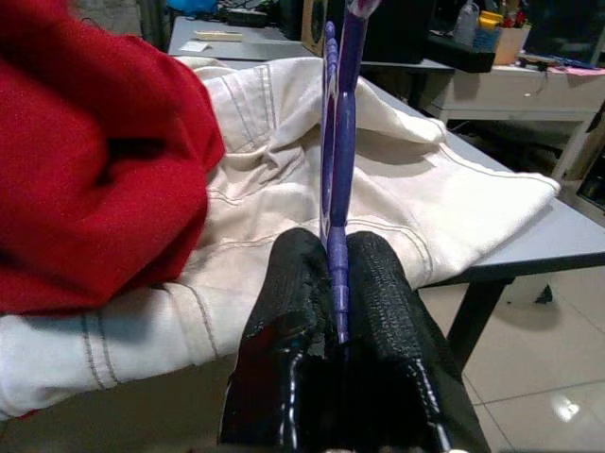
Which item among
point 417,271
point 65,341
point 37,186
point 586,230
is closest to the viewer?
point 37,186

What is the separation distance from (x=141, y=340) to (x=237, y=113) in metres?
0.22

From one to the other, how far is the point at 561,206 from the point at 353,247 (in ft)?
1.24

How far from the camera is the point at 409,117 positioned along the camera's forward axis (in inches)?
14.72

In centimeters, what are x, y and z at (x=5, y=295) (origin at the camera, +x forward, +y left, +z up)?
(12.9, 10.0, -2.6)

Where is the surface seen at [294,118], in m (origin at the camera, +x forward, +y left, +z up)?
(0.315, 0.006, 0.083)

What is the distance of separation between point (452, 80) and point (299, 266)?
102.9 centimetres

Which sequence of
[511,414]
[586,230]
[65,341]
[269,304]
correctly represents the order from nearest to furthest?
1. [269,304]
2. [65,341]
3. [586,230]
4. [511,414]

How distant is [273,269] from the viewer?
78 mm

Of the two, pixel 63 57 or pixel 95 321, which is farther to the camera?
pixel 95 321

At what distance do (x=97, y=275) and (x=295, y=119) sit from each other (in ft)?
0.71

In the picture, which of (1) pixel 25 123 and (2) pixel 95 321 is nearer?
(1) pixel 25 123

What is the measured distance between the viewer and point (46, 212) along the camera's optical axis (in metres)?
0.12

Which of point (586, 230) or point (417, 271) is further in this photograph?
point (586, 230)

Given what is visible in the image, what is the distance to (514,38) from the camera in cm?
100.2

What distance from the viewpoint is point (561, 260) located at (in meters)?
0.30

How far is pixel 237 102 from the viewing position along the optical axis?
1.086 feet

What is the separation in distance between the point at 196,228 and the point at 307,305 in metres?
0.15

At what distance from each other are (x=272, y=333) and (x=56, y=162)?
111 mm

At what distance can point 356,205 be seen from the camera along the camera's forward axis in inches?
11.72

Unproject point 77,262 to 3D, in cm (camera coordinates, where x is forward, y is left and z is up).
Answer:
(12.8, 7.6, -1.5)

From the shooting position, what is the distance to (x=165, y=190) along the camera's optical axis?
18.0 centimetres

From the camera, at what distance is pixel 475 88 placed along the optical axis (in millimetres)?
982
